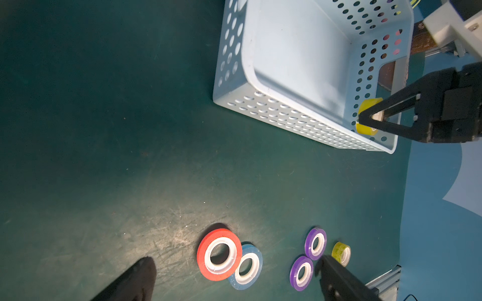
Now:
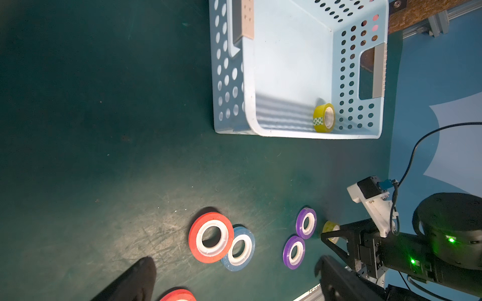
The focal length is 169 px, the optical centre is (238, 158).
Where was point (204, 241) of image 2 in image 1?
[212, 257]
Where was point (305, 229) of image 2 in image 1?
[314, 250]
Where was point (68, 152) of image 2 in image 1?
[91, 165]
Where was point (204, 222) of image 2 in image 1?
[214, 239]
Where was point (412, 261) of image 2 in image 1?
moved
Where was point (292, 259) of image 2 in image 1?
[299, 280]
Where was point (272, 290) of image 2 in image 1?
out of view
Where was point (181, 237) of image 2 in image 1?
[189, 252]
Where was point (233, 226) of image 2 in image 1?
[242, 243]
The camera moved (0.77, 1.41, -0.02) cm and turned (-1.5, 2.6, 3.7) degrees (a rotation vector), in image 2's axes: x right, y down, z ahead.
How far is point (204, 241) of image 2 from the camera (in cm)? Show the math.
Match in image 1: (212, 257)
Lens distortion: small, but non-square pixels can throw off triangulation
Estimated depth ≈ 19.9 cm
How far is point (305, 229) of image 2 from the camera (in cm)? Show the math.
Match in image 1: (314, 250)
Lens distortion: small, but non-square pixels can throw off triangulation
Estimated depth ≈ 31.8 cm
